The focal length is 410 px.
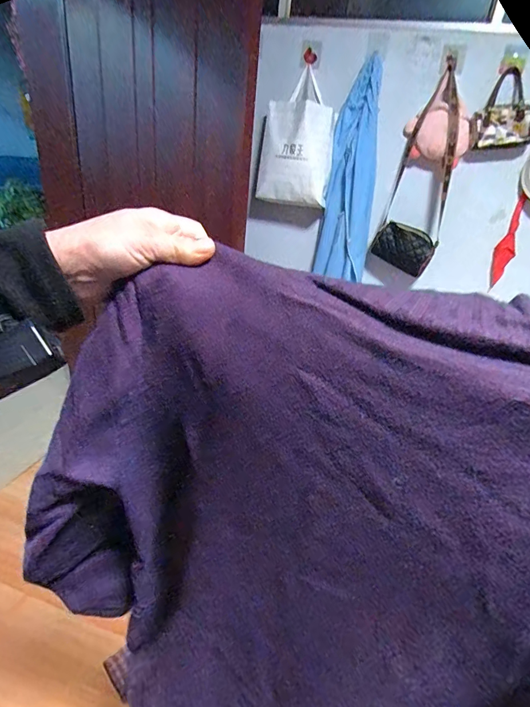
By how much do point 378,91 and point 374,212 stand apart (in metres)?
0.395

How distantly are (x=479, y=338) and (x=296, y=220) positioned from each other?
4.718ft

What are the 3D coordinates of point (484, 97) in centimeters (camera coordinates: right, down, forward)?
(70.5, -82.1, 130.1)

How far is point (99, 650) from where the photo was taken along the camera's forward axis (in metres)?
1.115

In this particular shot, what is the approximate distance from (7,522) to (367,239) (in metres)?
1.754

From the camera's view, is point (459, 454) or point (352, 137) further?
point (352, 137)

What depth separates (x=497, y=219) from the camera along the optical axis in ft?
4.802

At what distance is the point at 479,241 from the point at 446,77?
0.561m

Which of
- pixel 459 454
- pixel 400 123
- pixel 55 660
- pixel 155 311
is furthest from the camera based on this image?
pixel 400 123

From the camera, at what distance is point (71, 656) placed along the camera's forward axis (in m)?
1.094

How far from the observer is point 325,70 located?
141.3 centimetres

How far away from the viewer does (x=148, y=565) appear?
437 mm

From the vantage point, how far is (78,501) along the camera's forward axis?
0.319 meters

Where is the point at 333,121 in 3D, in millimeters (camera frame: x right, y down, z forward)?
(244, -827, 1443)

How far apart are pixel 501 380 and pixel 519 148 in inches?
57.49

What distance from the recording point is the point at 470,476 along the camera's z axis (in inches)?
9.92

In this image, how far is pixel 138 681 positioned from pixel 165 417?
410 mm

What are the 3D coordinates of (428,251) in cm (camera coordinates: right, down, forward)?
(60.1, -37.4, 148.4)

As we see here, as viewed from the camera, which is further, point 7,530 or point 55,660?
point 7,530

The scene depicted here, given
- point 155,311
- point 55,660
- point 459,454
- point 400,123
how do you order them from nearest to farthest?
1. point 459,454
2. point 155,311
3. point 55,660
4. point 400,123

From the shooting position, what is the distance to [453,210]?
1.481 m

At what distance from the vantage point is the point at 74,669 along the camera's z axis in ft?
3.519
